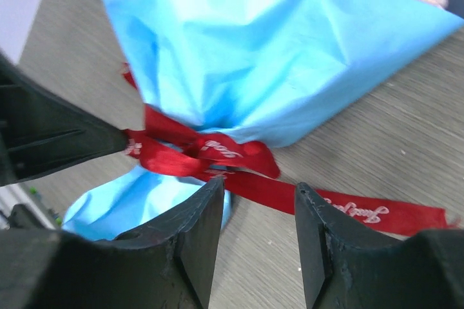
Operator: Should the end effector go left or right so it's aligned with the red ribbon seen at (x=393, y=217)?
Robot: Going by the photo, right.
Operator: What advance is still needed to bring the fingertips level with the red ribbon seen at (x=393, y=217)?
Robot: Close to 18 millimetres.
